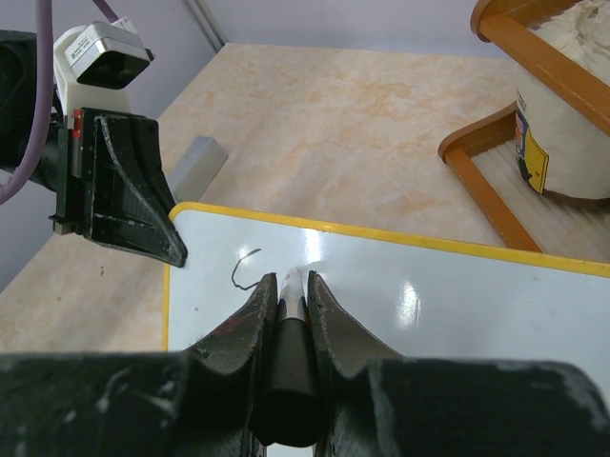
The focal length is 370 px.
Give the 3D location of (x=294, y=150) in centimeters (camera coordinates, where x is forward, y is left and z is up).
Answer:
(54.3, 1.4, 11.7)

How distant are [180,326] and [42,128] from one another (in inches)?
6.59

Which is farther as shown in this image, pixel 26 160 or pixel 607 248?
pixel 607 248

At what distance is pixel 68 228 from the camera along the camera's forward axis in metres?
0.283

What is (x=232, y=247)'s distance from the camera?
26.3 cm

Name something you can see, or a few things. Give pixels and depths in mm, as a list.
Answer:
- white marker [293,290]: 142 mm

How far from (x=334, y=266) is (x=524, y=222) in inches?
9.27

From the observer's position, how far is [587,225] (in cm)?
32.8

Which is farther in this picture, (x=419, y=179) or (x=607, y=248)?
(x=419, y=179)

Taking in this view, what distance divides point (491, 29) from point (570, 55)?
6.1 centimetres

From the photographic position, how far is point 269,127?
1.950 ft

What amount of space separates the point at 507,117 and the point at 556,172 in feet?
0.338

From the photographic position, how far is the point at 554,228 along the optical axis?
34.0 centimetres

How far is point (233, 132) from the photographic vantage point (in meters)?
0.623

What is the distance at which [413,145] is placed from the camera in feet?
1.529

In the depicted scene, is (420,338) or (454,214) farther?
(454,214)

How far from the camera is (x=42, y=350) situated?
0.519 m

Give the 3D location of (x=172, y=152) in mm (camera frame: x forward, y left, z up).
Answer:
(659, 233, 139)
